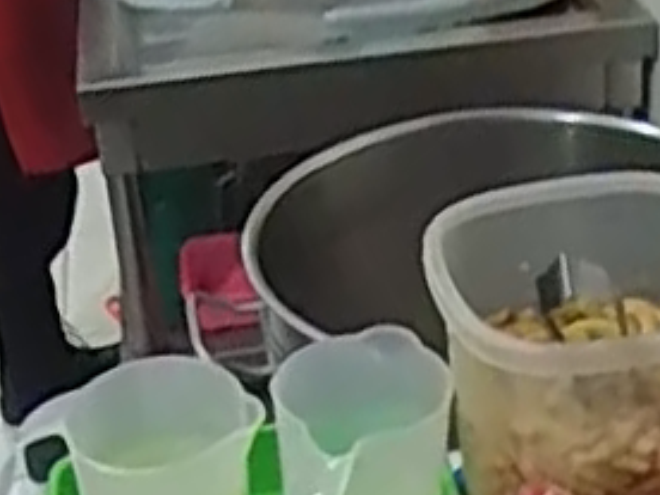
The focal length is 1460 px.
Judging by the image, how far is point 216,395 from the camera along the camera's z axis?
32.06 inches

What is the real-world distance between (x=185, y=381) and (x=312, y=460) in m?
0.104

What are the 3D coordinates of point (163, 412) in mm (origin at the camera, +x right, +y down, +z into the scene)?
(-90, 89, 808)

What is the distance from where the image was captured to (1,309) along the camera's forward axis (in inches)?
88.50

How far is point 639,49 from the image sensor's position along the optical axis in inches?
55.68

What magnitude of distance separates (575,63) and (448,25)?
131 millimetres

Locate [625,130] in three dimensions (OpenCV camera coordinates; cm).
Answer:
(23.4, -9.3, 114.5)

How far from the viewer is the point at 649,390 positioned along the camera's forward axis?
73.6 centimetres

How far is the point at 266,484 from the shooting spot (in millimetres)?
852

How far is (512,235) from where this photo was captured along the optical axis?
2.579ft

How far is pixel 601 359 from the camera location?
0.660 meters

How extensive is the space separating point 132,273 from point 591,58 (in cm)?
56.1

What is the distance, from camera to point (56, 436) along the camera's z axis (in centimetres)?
78.8

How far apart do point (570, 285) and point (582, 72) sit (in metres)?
0.855

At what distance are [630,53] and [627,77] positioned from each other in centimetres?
2.4

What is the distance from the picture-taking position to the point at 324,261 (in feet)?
4.312

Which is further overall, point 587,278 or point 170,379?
point 170,379

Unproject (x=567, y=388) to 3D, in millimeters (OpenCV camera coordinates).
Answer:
(120, 71, 739)

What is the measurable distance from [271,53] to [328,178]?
207mm
